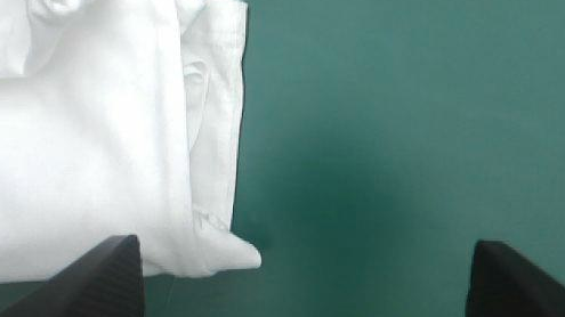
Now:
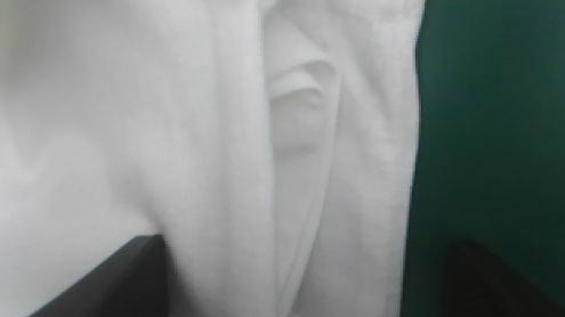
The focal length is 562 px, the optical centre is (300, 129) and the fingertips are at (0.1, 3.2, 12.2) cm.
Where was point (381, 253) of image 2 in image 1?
[226, 158]
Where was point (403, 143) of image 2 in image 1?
[236, 103]
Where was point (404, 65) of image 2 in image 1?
[236, 67]
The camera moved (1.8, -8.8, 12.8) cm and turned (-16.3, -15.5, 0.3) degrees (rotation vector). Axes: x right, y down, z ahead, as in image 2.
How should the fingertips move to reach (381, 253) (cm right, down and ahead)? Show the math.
Match in image 1: (226, 158)
Lens distortion: small
Without the rotation = (226, 158) rotated by (16.3, 15.5, -0.3) degrees = (380, -5)
Shift in y = -5 - 253 = -258 px
Pixels from centre = -5 - 129 = -134 px
Depth = (focal length * move down - pixels from centre * move ahead) / shift = (562 * (-8.8) - (-134) * 12.8) / (-258) = (-4945.6 - (-1715.2)) / (-258) = -3230.4 / (-258) = 12.5 cm
Right of the camera = (x - centre x) * depth / focal length = (381 - 300) * 12.5 / 562 = 1.8 cm
Down from the camera = (y - centre y) * depth / focal length = (253 - 129) * 12.5 / 562 = 2.8 cm
Offset = (right, down, depth) - fingertips = (1.8, 2.8, 12.5) - (0.1, 3.2, 12.2) = (1.7, -0.4, 0.3) cm
Between the fingers? yes
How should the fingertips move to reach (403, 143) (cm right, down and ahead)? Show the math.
Match in image 1: (236, 103)
Lens distortion: small
Without the rotation = (236, 103) rotated by (16.3, 15.5, -0.3) degrees = (390, -66)
Shift in y = -66 - 143 = -209 px
Pixels from centre = -66 - 129 = -195 px
Depth = (focal length * move down - pixels from centre * move ahead) / shift = (562 * (-8.8) - (-195) * 12.8) / (-209) = (-4945.6 - (-2496)) / (-209) = -2449.6 / (-209) = 11.7 cm
Right of the camera = (x - centre x) * depth / focal length = (403 - 300) * 11.7 / 562 = 2.1 cm
Down from the camera = (y - centre y) * depth / focal length = (143 - 129) * 11.7 / 562 = 0.3 cm
Offset = (right, down, depth) - fingertips = (2.1, 0.3, 11.7) - (0.1, 3.2, 12.2) = (2.0, -2.9, -0.5) cm
Between the fingers? no
